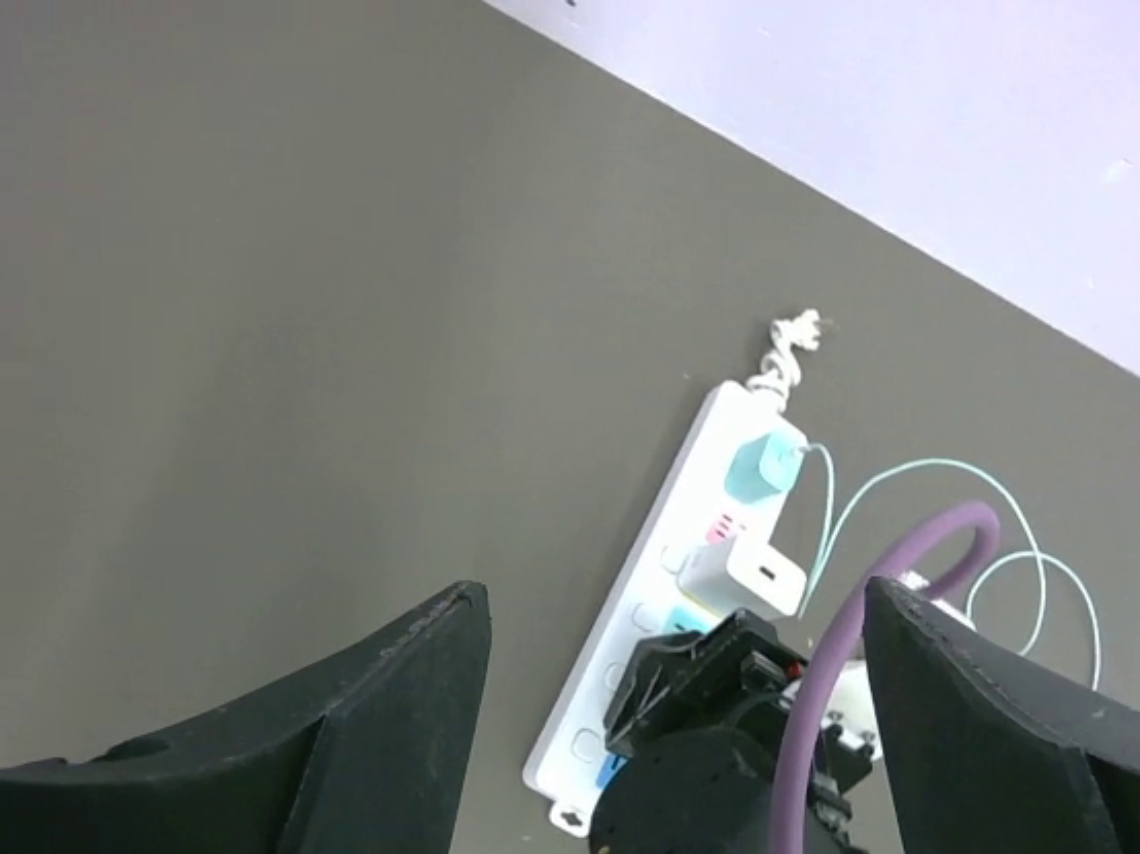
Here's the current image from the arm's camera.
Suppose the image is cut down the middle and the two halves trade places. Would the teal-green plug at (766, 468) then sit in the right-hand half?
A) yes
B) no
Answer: B
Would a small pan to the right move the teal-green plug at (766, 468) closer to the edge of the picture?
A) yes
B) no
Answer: B
